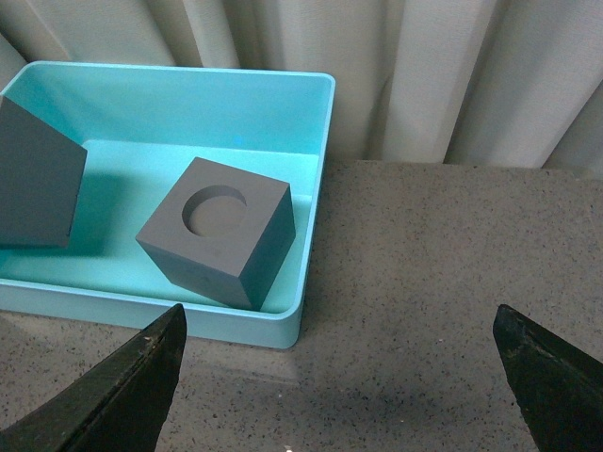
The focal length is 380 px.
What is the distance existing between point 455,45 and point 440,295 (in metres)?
0.208

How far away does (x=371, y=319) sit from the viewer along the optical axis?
319mm

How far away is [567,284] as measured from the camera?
0.327m

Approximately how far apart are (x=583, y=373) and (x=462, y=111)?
372mm

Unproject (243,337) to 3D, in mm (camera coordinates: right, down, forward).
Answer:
(-44, 81, 283)

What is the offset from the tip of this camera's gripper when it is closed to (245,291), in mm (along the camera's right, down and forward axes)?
(-50, 22, 175)

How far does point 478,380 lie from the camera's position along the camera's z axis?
11.35 inches

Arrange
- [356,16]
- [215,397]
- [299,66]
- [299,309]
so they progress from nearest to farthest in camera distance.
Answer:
[299,309] < [215,397] < [356,16] < [299,66]

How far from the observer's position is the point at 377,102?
416 millimetres

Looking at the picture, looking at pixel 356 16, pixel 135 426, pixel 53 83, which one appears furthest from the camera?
pixel 53 83

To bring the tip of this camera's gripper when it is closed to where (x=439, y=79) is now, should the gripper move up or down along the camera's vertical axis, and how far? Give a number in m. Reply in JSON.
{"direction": "up", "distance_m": 0.156}

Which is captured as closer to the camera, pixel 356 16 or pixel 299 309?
pixel 299 309

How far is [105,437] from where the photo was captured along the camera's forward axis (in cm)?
6.6

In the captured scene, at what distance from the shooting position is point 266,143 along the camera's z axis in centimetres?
41.9

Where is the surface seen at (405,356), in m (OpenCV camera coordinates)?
(0.083, 0.101, 0.301)

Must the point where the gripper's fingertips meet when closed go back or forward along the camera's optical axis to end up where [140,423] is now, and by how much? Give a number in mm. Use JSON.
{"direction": "back", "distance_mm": 23}

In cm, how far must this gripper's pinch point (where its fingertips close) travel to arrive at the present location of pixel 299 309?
14.0

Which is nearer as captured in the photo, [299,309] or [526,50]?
[299,309]

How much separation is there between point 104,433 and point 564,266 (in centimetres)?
38.5

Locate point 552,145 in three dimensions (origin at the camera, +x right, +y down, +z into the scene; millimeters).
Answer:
(255, -87, 379)

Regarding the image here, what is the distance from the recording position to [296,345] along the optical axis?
311mm

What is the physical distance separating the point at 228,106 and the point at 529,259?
1.074ft

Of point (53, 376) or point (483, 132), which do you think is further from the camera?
point (483, 132)

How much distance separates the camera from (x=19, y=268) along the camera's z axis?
36.2 cm

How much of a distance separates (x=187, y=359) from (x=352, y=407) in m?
0.139

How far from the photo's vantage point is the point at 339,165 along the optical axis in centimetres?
41.6

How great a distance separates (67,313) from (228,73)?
0.254 m
